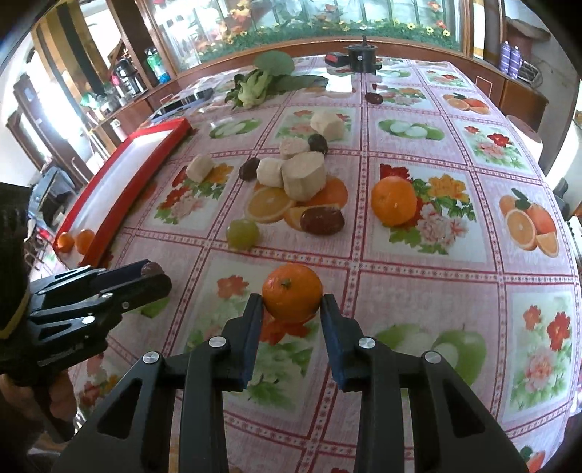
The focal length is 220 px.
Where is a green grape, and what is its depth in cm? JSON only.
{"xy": [243, 233], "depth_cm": 16.1}
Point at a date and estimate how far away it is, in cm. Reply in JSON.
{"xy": [150, 269], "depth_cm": 14.6}
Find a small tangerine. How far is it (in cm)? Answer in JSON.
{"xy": [292, 293], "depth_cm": 10.8}
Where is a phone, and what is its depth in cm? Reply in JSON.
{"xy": [182, 104], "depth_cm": 42.0}
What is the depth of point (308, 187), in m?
0.173
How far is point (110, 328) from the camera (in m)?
0.088
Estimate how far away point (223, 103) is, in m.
0.363
